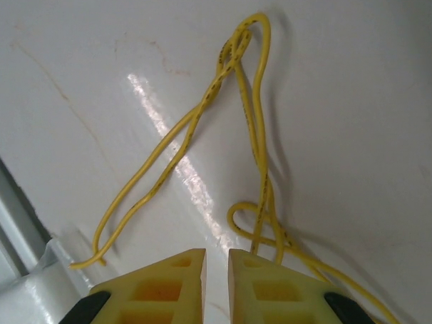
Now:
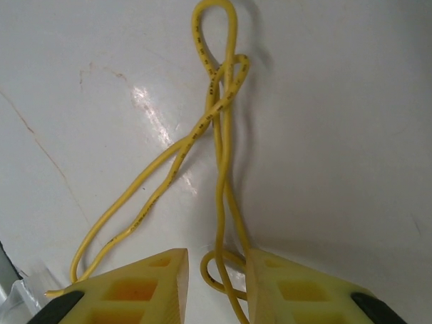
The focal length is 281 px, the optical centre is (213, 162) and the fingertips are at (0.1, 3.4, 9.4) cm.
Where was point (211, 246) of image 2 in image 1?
[234, 199]
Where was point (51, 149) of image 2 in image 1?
[85, 115]
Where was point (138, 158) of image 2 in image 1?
[170, 118]
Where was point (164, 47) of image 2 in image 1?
[196, 16]
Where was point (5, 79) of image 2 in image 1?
[42, 50]
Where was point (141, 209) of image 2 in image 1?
[160, 175]
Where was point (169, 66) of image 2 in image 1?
[200, 33]
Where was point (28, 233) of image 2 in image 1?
[60, 196]
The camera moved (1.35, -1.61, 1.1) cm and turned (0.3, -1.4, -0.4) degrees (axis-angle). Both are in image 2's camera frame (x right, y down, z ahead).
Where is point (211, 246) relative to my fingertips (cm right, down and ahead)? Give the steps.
Same point in image 1: (234, 199)
Lens distortion: small
Corrected for the turn = (234, 199) rotated by (-0.3, 1.4, 0.4) degrees = (241, 201)
Parallax in y = 201 - 246 = -45 px
Pixels from centre = 201 - 162 = 39 px
Depth = (focal length * move down - pixels from centre * move ahead) / parallax = (281 * (-1.61) - 39 * 1.1) / (-45) = (-452.41 - 42.9) / (-45) = -495.31 / (-45) = 11.0 cm
Right of the camera = (x - centre x) * depth / focal length = (211 - 213) * 11.0 / 281 = -0.1 cm
Down from the camera = (y - centre y) * depth / focal length = (246 - 162) * 11.0 / 281 = 3.3 cm
From the fingertips = (right, down, depth) - fingertips = (-0.1, 3.3, 11.0) - (0.1, 3.4, 9.4) = (-0.2, -0.1, 1.6) cm
Between the fingers? maybe
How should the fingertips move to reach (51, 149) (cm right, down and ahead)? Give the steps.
Same point in image 1: (85, 115)
Lens distortion: small
Corrected for the turn = (85, 115) rotated by (-0.3, 1.4, 0.4) degrees = (94, 116)
Parallax in x = 94 - 51 = 43 px
Pixels from centre = 94 - 213 = -119 px
Depth = (focal length * move right - pixels from centre * move ahead) / parallax = (281 * 1.35 - (-119) * 1.1) / 43 = (379.35 - (-130.9)) / 43 = 510.25 / 43 = 11.9 cm
Right of the camera = (x - centre x) * depth / focal length = (51 - 213) * 11.9 / 281 = -6.9 cm
Down from the camera = (y - centre y) * depth / focal length = (149 - 162) * 11.9 / 281 = -0.6 cm
From the fingertips = (right, down, depth) - fingertips = (-6.9, -0.6, 11.9) - (0.1, 3.4, 9.4) = (-7.0, -4.0, 2.5) cm
Between the fingers? no
